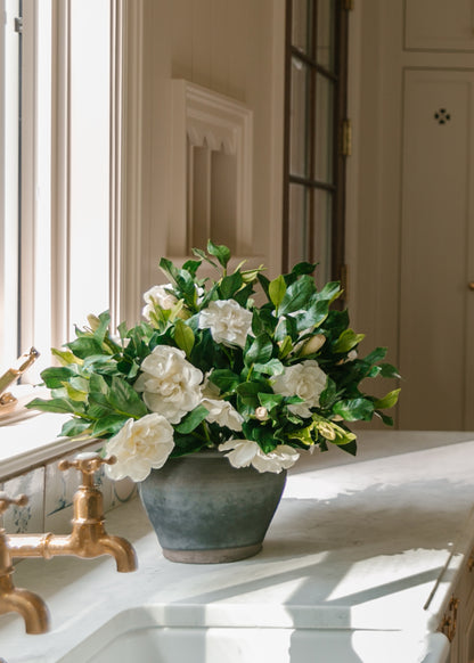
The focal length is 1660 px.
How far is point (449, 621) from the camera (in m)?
2.232
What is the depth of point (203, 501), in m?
2.301
